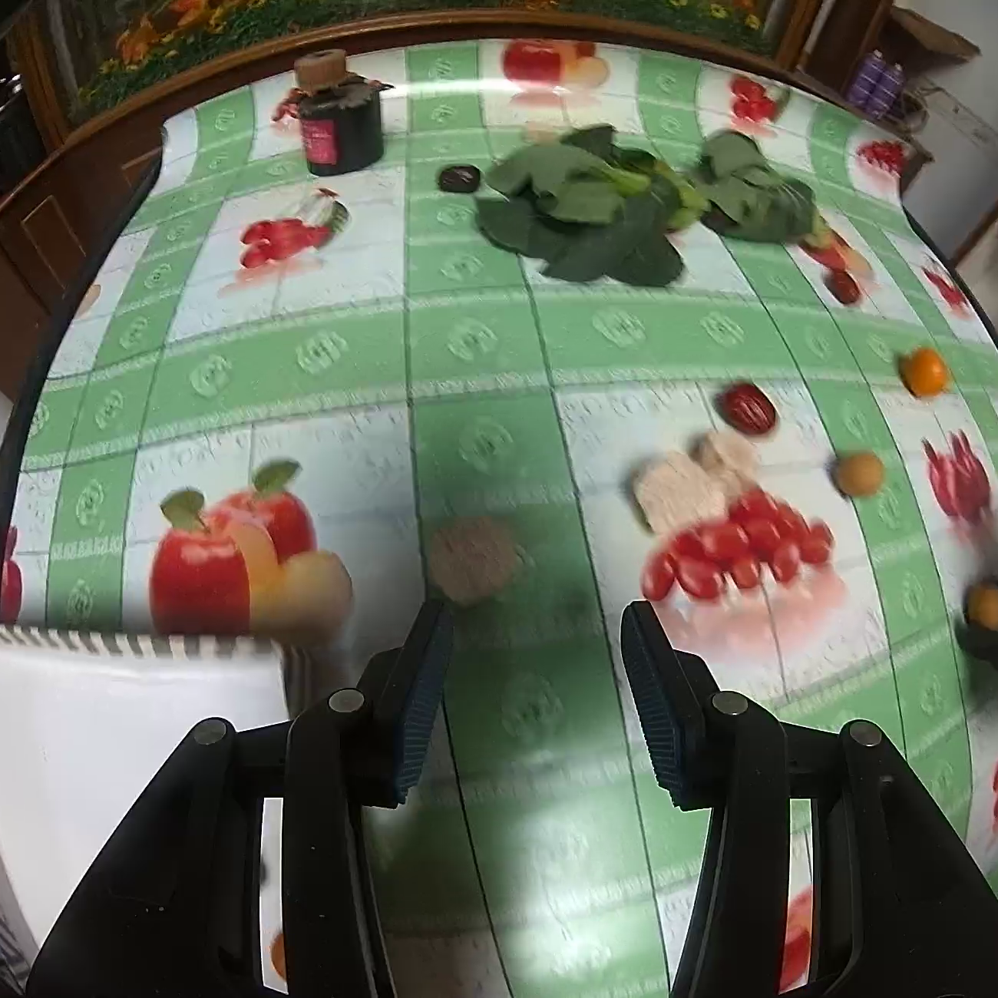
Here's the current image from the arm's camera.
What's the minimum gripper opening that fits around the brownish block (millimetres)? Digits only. 34
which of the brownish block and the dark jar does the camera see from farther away dark jar
